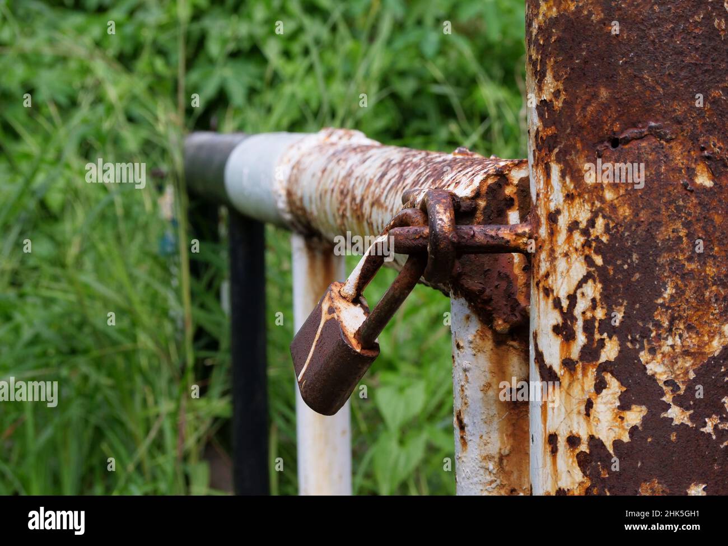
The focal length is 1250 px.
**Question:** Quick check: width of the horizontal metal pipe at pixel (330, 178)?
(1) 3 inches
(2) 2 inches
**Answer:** (2)

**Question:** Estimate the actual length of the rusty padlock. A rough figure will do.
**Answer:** 3 inches.

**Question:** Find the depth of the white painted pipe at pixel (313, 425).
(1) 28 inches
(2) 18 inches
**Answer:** (1)

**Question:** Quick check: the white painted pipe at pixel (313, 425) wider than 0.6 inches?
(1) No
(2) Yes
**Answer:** (2)

